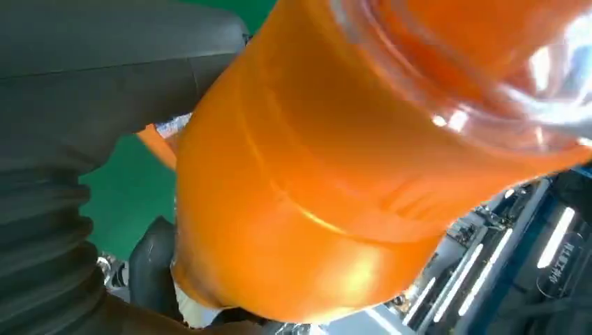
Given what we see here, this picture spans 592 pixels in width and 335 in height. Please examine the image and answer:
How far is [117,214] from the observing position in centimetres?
44.6

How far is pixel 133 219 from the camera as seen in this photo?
472 mm

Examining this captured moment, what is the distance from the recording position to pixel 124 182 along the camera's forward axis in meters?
0.431
